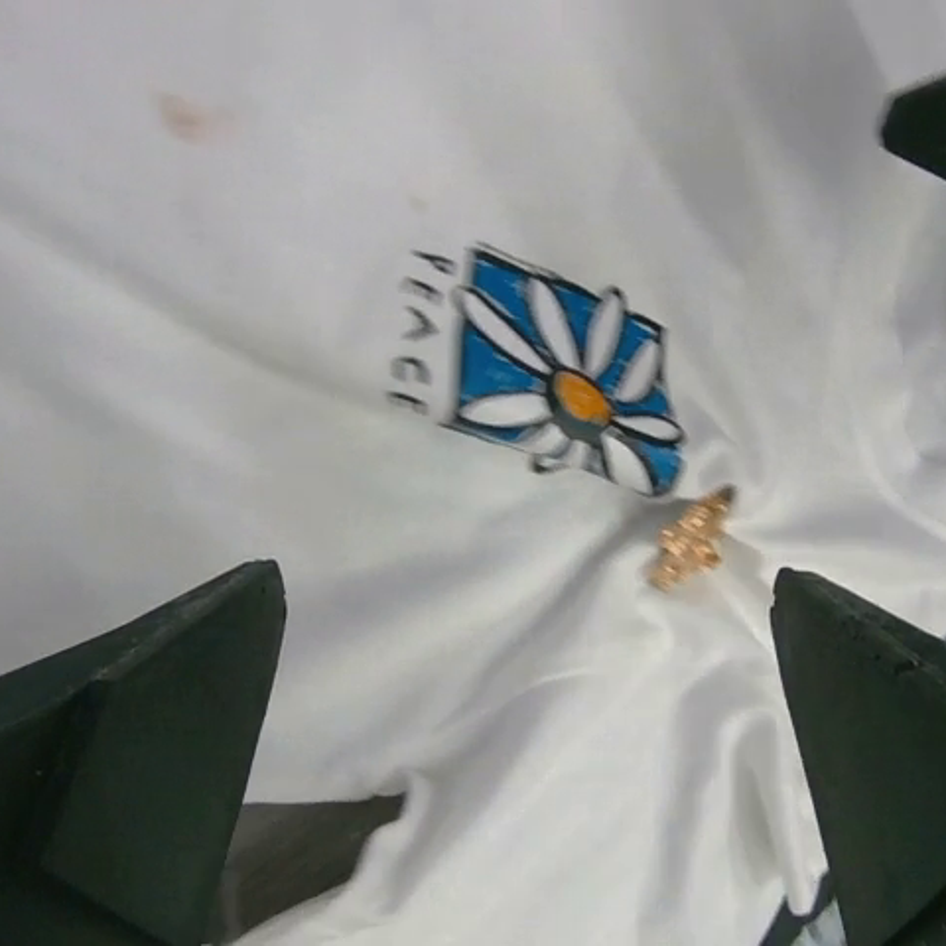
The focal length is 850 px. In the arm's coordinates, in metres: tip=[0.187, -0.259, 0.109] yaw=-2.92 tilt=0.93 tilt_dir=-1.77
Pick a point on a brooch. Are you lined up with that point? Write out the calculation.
Brooch: pixel (690, 537)
Going straight down, the gripper lands at: (362, 528)
Offset right in the image ≈ 0.103 m
Offset up in the image ≈ -0.007 m
Image right, in the arm's axes = (cos(yaw), sin(yaw)) = (cos(-2.92), sin(-2.92)) = (-0.976, -0.220)
Image up, in the arm's axes = (-sin(yaw), cos(yaw)) = (0.220, -0.976)
Move = offset right * image right + offset up * image up = 0.103 * (-0.976, -0.220) + (-0.007) * (0.220, -0.976) = (-0.102, -0.016) m
Goal = tip + move = (0.187, -0.259) + (-0.102, -0.016) = (0.085, -0.275) m
Length of the move = sqrt((-0.102)^2 + (-0.016)^2) = 0.103 m
Lined up (within 0.02 m)? 0.103 >= 0.02, so no
